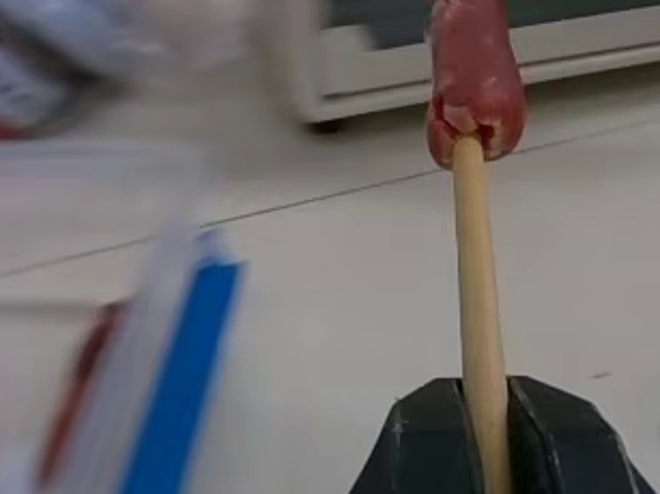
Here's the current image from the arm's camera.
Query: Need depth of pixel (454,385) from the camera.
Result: 8.9 centimeters.
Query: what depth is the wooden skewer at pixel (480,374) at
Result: 9.1 centimeters.
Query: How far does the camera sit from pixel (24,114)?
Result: 39.8 centimeters.
